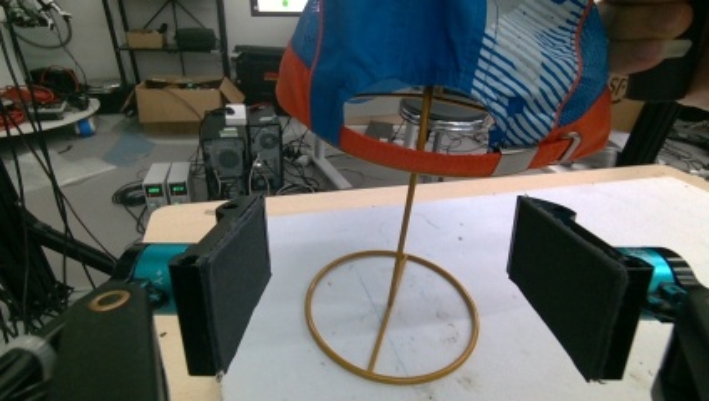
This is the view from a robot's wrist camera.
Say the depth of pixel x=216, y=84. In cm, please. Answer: 251.5 cm
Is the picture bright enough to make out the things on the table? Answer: Yes, the room is well lit and the things on the table are easy to see.
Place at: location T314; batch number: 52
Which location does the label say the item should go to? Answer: The label says it should go to location T314.
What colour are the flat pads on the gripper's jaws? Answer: Black
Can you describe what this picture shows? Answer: A blue and orange cap sits on a gold-coloured wire stand on a white-covered table, between two black gripper jaws, with a hand at the top right and a cluttered room of equipment behind.
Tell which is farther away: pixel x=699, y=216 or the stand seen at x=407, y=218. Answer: pixel x=699, y=216
